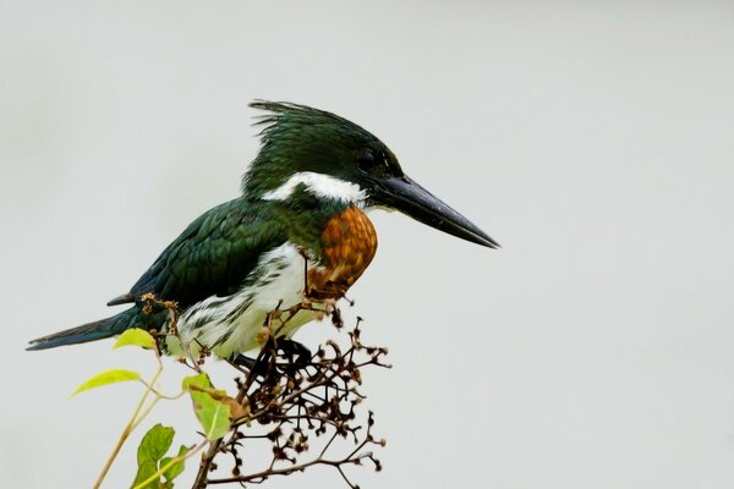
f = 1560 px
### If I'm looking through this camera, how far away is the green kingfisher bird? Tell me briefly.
Measured from the camera, the green kingfisher bird is 778 millimeters away.

